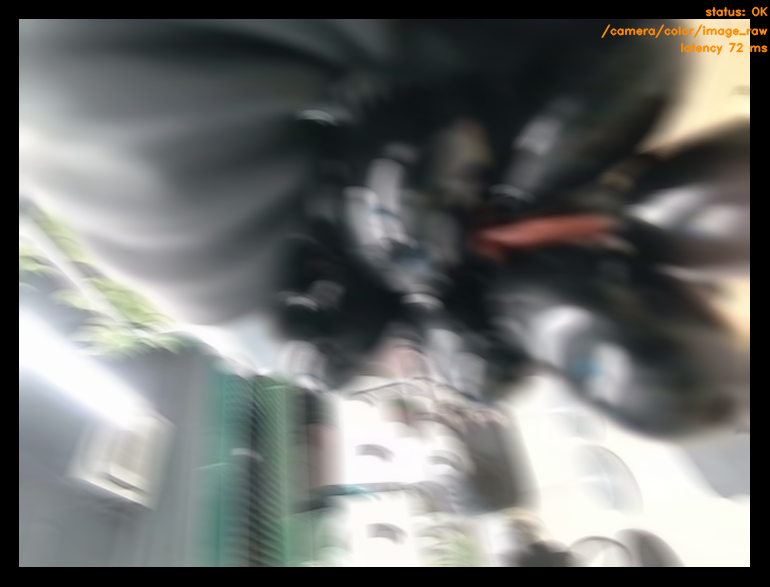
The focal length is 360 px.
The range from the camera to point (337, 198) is 2.7 inches.
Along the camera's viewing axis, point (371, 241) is 2.6 inches out.
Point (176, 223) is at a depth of 2.3 inches.
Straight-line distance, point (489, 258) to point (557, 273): 0.6 inches.
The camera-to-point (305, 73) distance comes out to 2.0 inches.
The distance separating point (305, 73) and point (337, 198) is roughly 0.8 inches.
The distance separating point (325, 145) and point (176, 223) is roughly 1.1 inches.
